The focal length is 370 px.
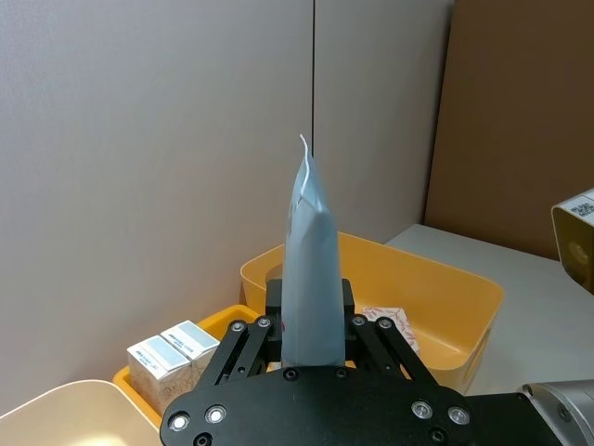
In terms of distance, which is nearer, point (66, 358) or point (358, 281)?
point (66, 358)

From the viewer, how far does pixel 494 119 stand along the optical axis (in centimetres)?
78.0

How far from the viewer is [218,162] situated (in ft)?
1.423

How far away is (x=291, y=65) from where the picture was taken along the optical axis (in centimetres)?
48.3

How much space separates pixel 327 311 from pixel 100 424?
0.364 m

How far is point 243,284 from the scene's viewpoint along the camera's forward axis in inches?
18.91

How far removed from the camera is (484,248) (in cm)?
82.1

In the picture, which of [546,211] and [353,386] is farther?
[546,211]

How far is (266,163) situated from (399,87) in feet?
1.217

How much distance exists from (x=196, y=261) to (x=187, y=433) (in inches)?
13.93

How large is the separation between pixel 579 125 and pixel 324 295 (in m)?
0.800

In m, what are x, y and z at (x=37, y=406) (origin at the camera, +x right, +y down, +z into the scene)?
(-0.244, 0.172, 0.342)

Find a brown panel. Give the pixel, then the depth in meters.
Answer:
[520, 121], 0.749 meters

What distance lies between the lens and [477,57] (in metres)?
0.766

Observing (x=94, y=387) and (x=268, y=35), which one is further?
(x=268, y=35)

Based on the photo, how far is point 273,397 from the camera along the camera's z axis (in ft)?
0.381

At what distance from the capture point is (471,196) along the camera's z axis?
85.4 centimetres

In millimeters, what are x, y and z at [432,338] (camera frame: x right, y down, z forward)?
(203, 169, 540)
